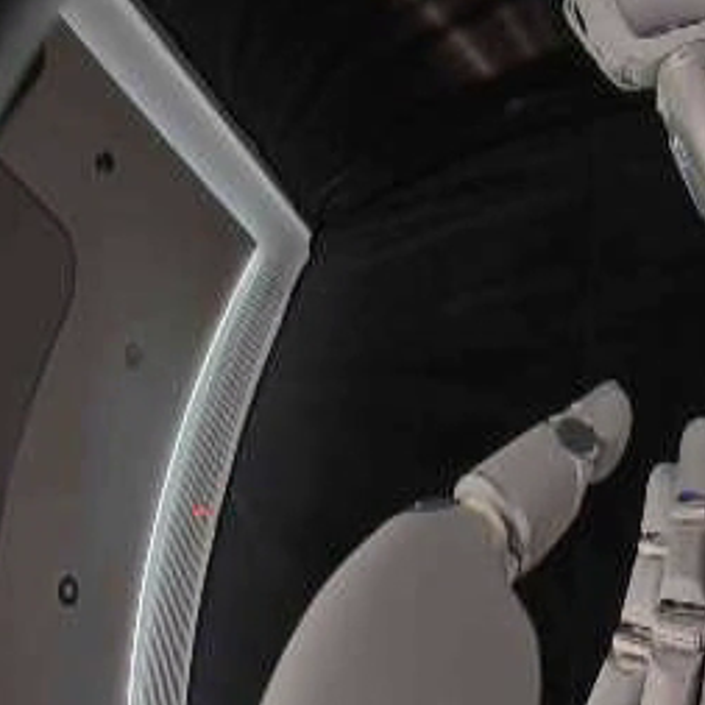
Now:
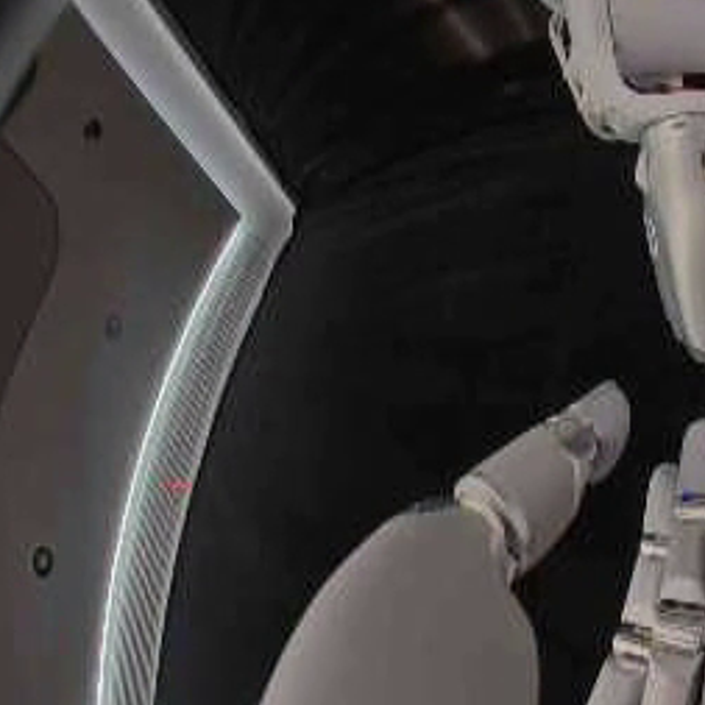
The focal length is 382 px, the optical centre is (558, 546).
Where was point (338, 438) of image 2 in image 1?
[364, 461]
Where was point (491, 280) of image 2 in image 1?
[513, 296]
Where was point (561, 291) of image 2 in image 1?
[584, 304]
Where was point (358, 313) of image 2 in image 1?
[378, 335]
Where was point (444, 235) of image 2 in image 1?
[462, 253]
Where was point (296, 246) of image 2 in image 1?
[313, 271]
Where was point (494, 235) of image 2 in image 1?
[513, 251]
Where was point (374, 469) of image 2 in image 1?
[403, 490]
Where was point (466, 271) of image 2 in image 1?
[487, 288]
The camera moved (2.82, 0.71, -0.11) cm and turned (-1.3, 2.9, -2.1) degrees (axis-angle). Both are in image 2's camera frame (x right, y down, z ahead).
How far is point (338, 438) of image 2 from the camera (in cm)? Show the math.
Match in image 1: (364, 461)
Lens distortion: too large to triangulate
Estimated depth ≈ 83.8 cm
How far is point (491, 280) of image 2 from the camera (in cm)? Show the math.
Match in image 1: (513, 296)
Lens distortion: too large to triangulate
Estimated depth ≈ 83.4 cm
